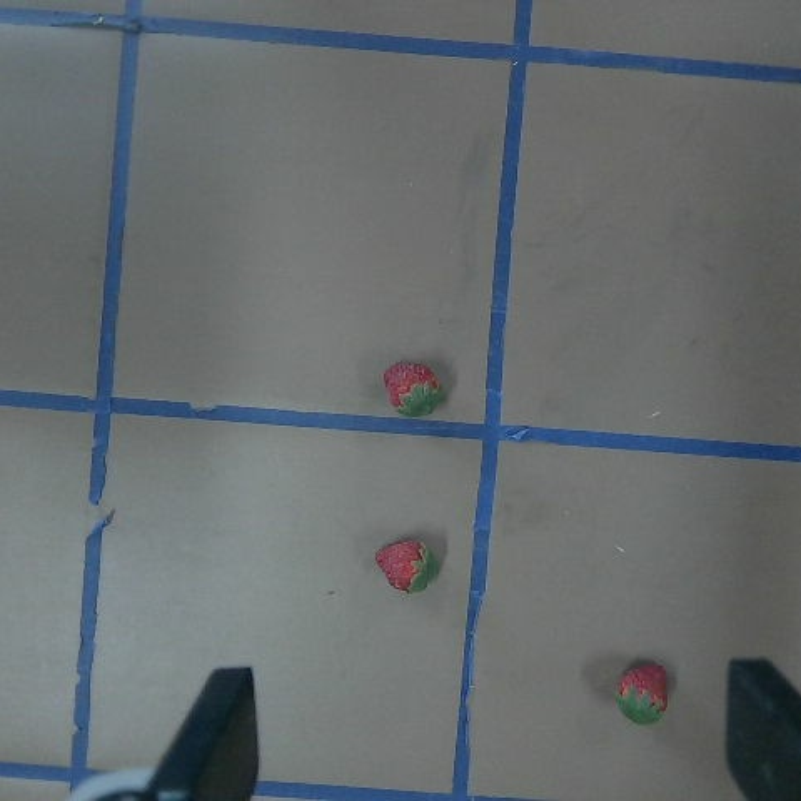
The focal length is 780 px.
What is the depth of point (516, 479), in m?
0.491
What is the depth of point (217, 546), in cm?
48.9
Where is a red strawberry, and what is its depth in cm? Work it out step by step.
Location: (413, 384)
Edge pixels: (387, 389), (441, 389)
Span in the image = 441 − 387 = 54 px
True span ≈ 3.2 cm
Distance from the camera = focal length × true span ÷ span in the image = 780 × 3.2 ÷ 54 = 46.2 cm
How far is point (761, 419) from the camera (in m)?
0.491
